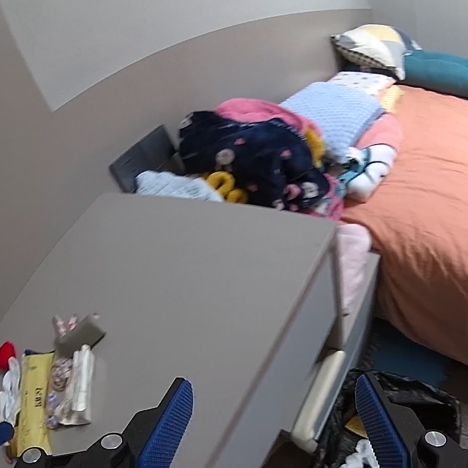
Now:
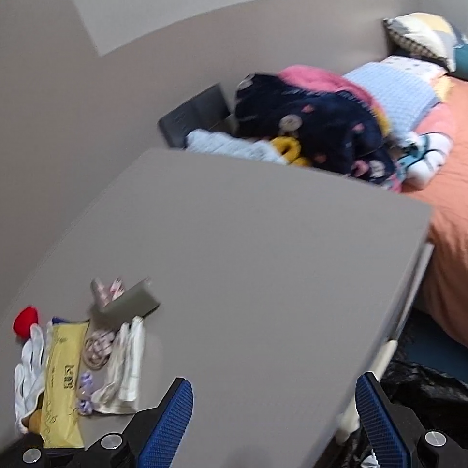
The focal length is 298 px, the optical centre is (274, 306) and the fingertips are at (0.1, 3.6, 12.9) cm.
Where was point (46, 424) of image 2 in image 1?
[22, 437]
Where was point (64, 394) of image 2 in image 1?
[35, 411]
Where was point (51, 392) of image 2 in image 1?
[25, 410]
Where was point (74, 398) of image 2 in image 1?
[43, 414]
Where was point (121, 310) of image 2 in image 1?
[74, 340]
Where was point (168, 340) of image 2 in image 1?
[112, 363]
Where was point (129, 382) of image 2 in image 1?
[79, 396]
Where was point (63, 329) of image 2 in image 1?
[33, 358]
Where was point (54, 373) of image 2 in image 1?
[27, 395]
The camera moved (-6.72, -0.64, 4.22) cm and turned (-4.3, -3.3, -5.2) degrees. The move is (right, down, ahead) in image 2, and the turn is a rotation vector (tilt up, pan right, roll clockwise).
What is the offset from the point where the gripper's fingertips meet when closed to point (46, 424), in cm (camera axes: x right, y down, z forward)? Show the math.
In image 1: (22, 437)
Lens distortion: too large to triangulate
Depth by eye: about 19.5 cm
Right of the camera: about -20.7 cm
Down from the camera: about 10.8 cm
From the fingertips = (right, down, depth) - fingertips = (-20.7, 10.8, 19.5) - (0.1, 3.6, 12.9) = (-20.8, 7.2, 6.6) cm
Between the fingers? no
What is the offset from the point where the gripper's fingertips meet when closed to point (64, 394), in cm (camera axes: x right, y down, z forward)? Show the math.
In image 1: (35, 411)
Lens distortion: too large to triangulate
Depth by eye: about 21.7 cm
Right of the camera: about -19.5 cm
Down from the camera: about 8.2 cm
From the fingertips = (right, down, depth) - fingertips = (-19.5, 8.2, 21.7) - (0.1, 3.6, 12.9) = (-19.6, 4.6, 8.8) cm
Between the fingers? no
